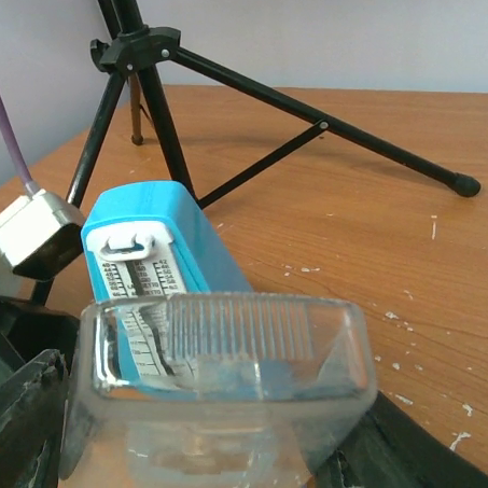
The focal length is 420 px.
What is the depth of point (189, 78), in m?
0.833
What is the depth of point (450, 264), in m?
0.340
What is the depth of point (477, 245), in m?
0.347
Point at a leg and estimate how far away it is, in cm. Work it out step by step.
Position in the image: (464, 185)
Endpoints: (175, 56), (478, 191)
Span in the image = √((478 - 175)² + (191 - 56)²) = 332 px
True span ≈ 29.9 cm
Distance = focal length · true span / span in the image = 420 · 29.9 / 332 = 37.8 cm
